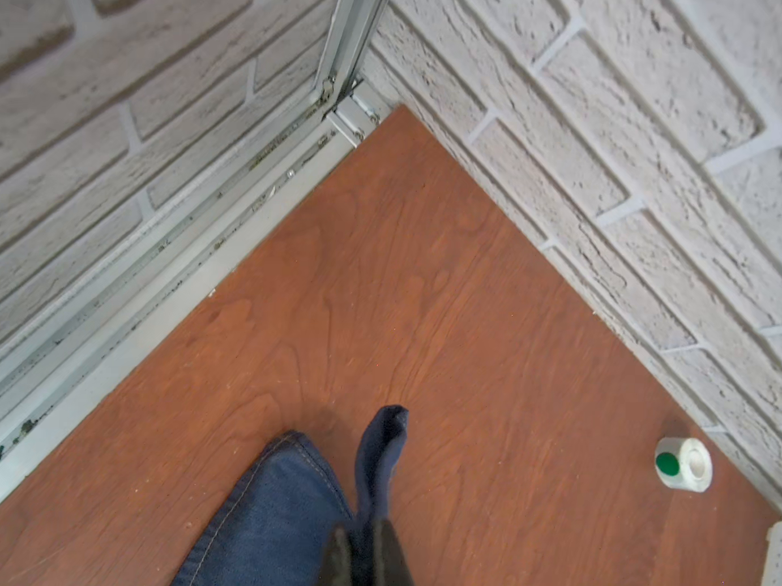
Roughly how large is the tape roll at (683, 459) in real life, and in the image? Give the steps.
True size ≈ 6.2 cm
Edges: (655, 464), (712, 464)
Apparent size = 712 - 655 = 57 px
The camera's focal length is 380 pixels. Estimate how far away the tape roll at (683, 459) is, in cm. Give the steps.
Depth = focal length · true size / apparent size = 380 · 6.2 / 57 = 41.3 cm
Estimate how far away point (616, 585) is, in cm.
39.7
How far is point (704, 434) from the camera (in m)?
0.486
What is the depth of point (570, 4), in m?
0.284
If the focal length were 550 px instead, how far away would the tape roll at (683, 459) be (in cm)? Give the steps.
Depth = focal length · true size / apparent size = 550 · 6.2 / 57 = 59.8 cm
